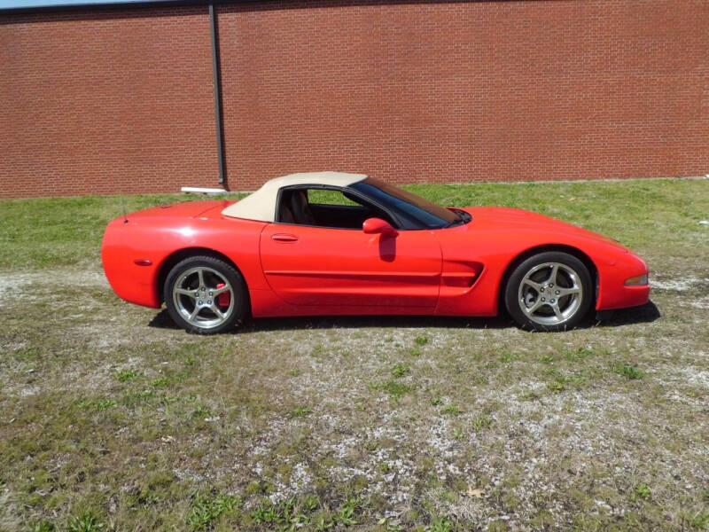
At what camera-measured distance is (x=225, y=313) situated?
4.89 m

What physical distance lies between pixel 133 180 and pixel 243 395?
11430 millimetres

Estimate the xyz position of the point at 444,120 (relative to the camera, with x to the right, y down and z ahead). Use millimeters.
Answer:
(1990, -3224, 13445)

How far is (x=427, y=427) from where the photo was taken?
10.6 feet

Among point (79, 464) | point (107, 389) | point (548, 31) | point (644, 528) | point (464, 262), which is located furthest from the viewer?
point (548, 31)

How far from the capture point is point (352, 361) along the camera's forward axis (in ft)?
13.8

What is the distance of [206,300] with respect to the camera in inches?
192

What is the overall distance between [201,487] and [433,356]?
1.99m

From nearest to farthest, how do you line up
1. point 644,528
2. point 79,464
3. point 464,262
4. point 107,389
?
point 644,528 < point 79,464 < point 107,389 < point 464,262

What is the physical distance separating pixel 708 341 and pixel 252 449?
336cm

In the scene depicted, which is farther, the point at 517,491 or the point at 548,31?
the point at 548,31

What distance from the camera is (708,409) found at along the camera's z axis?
3.34 m

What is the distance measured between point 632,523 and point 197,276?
11.7ft

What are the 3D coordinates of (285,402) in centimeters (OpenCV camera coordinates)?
(-41, 81, 359)

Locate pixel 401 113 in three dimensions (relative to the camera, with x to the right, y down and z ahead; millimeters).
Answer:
(1048, -3379, 13438)

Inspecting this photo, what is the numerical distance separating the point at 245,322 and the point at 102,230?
6116 mm

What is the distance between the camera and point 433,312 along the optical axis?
4.77 metres

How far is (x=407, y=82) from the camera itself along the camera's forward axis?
1330 centimetres

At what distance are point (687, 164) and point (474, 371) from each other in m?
11.9

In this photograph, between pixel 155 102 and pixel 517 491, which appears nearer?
pixel 517 491

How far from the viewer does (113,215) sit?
11719 millimetres

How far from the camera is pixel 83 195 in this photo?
14023mm

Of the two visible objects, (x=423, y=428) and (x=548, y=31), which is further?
(x=548, y=31)
